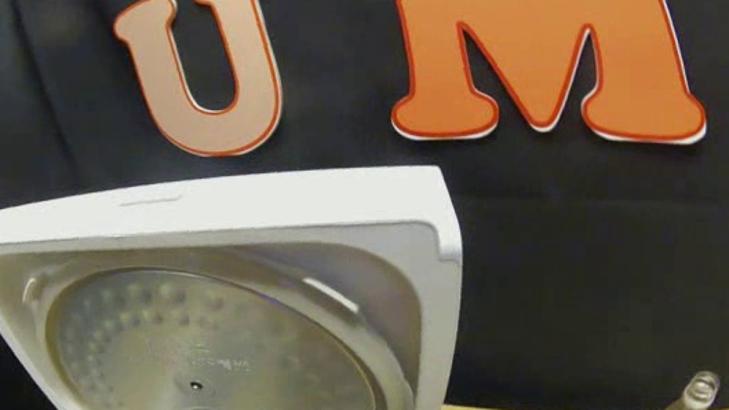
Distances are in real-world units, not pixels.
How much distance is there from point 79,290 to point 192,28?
52.7 centimetres

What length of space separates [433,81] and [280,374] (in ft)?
1.347

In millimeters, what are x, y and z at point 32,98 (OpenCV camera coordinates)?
(-623, -262, 667)

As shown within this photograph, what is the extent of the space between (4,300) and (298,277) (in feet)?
0.487

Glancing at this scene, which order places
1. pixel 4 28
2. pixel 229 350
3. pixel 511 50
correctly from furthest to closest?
pixel 4 28 > pixel 511 50 > pixel 229 350

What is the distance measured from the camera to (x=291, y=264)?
0.459ft

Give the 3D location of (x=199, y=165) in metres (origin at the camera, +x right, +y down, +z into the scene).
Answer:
(-0.244, -0.070, 0.629)

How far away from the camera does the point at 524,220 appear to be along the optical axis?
1.640 ft

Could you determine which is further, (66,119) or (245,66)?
(66,119)

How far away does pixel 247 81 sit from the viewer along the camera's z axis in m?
0.555

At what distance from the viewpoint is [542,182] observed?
18.92 inches

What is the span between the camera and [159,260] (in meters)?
0.142

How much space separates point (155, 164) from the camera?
2.159 feet

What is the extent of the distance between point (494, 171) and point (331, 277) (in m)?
0.396

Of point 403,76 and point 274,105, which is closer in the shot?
point 403,76

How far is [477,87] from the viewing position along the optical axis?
47.1cm

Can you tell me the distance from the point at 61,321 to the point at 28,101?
0.761 meters

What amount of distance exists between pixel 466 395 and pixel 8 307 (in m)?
0.594

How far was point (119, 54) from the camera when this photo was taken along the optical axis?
60.8cm

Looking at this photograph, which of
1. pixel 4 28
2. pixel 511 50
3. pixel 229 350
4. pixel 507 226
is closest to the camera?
pixel 229 350

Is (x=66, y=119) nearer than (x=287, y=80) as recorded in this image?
No

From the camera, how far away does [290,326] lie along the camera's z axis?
15.2 centimetres

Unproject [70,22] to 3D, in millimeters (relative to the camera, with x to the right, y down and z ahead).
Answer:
(-494, -403, 618)
